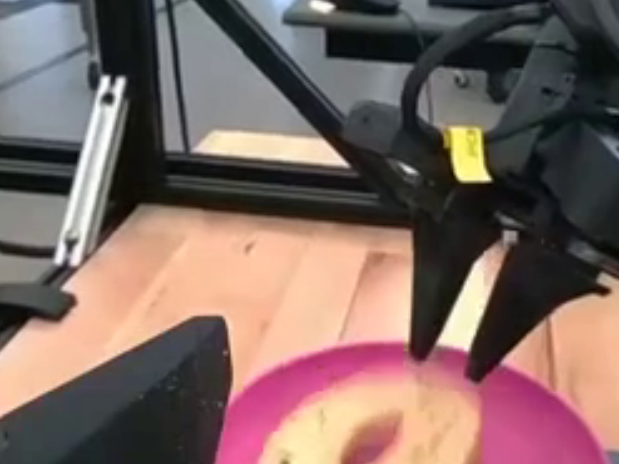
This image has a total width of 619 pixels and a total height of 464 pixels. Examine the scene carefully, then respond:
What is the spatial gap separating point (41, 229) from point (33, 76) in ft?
10.596

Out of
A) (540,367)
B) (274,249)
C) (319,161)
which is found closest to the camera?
(540,367)

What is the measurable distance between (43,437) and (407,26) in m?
1.033

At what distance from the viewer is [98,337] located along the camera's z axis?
529mm

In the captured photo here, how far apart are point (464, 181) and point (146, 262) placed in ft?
1.059

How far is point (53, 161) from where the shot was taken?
747mm

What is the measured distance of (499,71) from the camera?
100.9cm

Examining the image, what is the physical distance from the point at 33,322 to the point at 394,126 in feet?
1.013

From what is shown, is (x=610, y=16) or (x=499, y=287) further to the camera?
(x=499, y=287)

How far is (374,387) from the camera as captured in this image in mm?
434

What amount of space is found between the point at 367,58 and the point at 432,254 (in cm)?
76.4

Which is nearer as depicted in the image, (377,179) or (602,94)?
(602,94)

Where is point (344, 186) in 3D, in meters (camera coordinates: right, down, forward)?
(0.033, -0.038, 0.694)

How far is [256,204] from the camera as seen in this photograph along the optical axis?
26.94 inches

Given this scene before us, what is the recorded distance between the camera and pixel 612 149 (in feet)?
1.024

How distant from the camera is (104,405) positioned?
0.081m

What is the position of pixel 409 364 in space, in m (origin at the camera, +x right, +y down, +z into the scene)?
(0.057, 0.074, 0.454)

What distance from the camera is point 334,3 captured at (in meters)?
1.097

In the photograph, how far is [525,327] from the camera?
1.243ft

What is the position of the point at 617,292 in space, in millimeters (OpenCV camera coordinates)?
(226, 45, 571)

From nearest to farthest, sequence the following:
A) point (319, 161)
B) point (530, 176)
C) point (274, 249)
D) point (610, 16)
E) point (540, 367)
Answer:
1. point (610, 16)
2. point (530, 176)
3. point (540, 367)
4. point (274, 249)
5. point (319, 161)

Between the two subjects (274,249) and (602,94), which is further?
(274,249)

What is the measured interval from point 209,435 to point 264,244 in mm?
535
